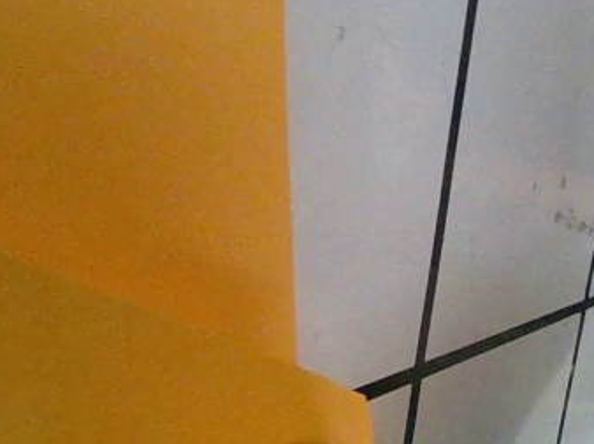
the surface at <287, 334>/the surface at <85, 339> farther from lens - the surface at <287, 334>
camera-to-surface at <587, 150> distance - 20.1cm
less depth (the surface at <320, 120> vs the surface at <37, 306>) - the surface at <37, 306>
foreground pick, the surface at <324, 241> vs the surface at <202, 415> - the surface at <202, 415>
